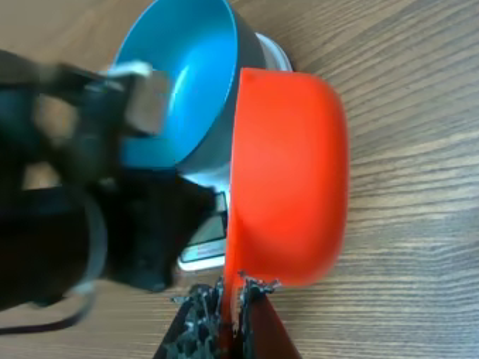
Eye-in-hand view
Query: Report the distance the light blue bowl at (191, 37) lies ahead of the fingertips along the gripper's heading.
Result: 37.6 cm.
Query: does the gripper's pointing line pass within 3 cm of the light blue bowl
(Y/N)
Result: N.
